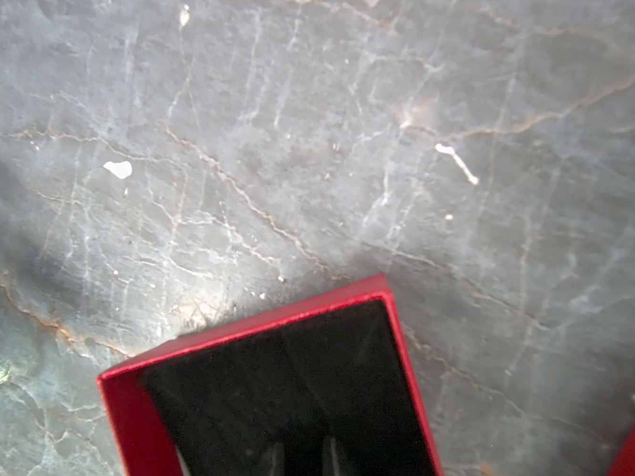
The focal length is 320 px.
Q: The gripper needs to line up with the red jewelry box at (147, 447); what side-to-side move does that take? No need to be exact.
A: 5 centimeters left
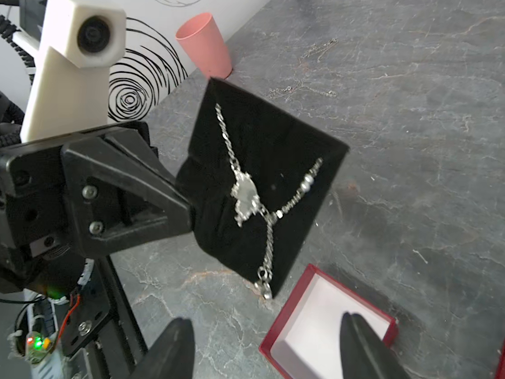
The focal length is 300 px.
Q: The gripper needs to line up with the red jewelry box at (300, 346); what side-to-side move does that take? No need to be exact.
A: 3 centimeters right
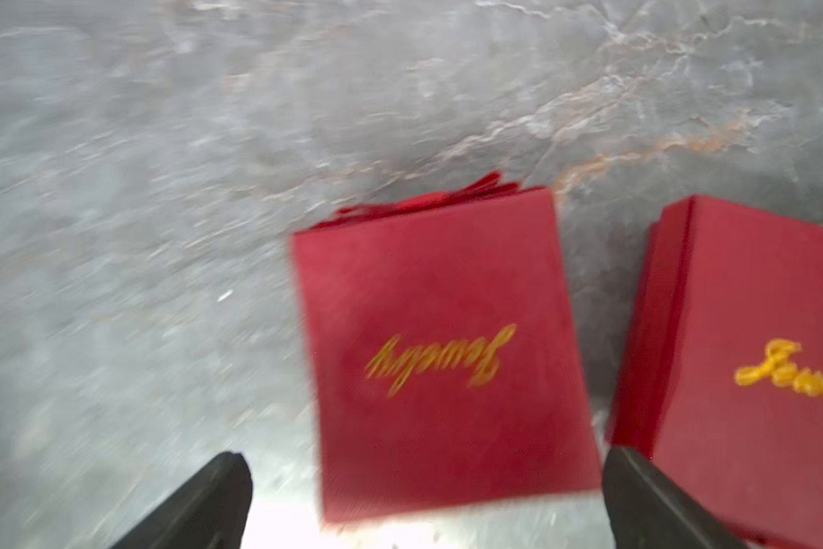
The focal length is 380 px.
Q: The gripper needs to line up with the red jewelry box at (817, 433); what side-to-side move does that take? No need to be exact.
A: 11 centimeters right
